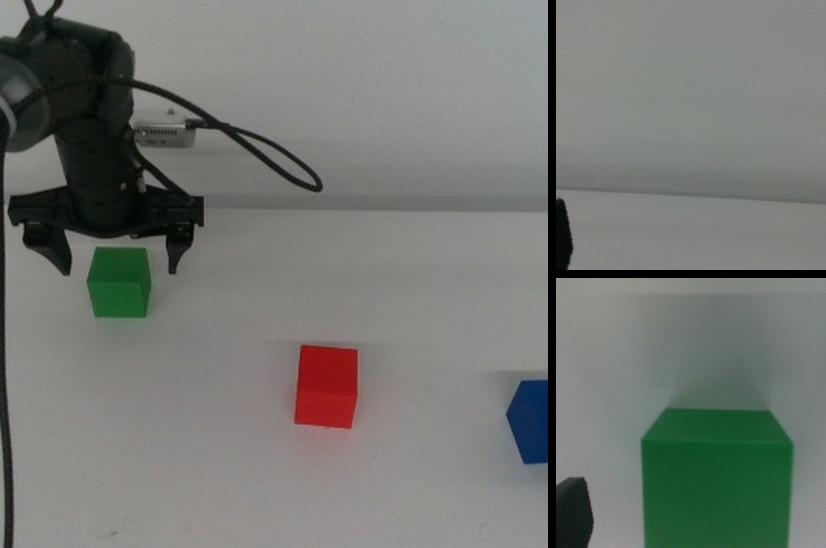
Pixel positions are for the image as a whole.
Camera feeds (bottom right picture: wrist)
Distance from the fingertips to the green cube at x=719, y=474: 0.01 m.
